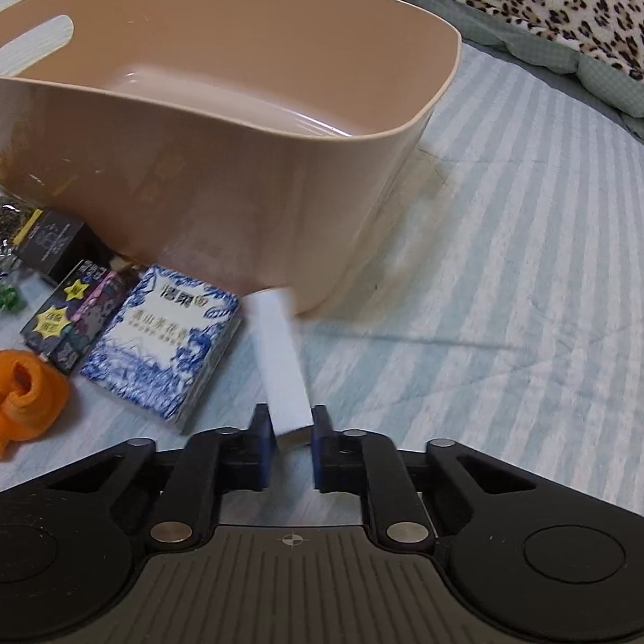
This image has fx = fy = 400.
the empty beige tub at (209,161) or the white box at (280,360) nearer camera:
the empty beige tub
